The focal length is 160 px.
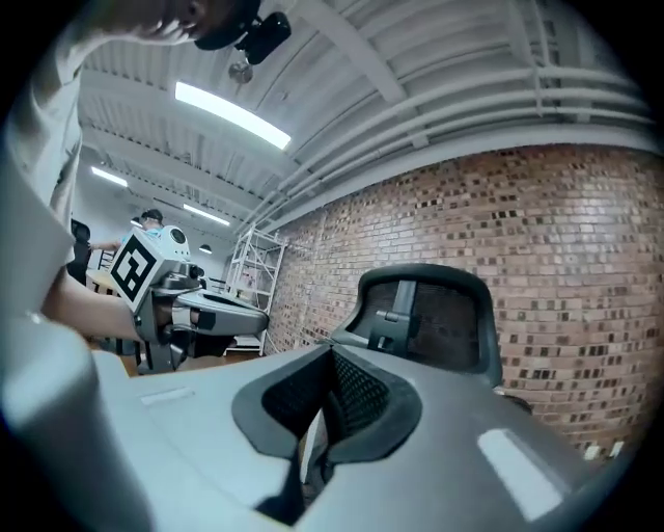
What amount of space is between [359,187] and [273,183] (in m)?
1.910

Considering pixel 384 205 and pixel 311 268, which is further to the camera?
pixel 311 268

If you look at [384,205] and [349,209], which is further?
[349,209]

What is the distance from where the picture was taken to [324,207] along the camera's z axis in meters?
2.130

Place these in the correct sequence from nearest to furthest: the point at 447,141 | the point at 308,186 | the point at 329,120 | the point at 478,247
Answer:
the point at 478,247 < the point at 447,141 < the point at 329,120 < the point at 308,186

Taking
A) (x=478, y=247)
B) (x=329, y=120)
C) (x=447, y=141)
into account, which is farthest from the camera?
(x=329, y=120)

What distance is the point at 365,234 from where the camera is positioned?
1443mm

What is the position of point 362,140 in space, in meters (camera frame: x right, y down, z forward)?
(0.340, -1.492, 1.565)

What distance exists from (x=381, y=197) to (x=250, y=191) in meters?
3.030

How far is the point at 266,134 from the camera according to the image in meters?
1.117

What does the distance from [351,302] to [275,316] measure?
144.1cm

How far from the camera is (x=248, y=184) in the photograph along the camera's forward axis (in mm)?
2817

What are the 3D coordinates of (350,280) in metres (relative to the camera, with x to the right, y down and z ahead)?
(0.147, 0.130, 1.419)

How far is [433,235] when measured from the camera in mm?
995

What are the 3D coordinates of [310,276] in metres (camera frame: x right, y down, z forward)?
(-0.280, 0.133, 1.861)

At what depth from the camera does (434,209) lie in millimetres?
1031

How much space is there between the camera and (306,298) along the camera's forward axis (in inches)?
70.98

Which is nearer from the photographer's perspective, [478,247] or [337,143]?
[478,247]

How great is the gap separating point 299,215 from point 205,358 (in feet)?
8.551

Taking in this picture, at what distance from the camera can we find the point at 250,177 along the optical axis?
2.585 metres

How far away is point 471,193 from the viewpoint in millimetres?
843

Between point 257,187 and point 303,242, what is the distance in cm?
186.1

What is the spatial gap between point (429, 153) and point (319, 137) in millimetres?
1318
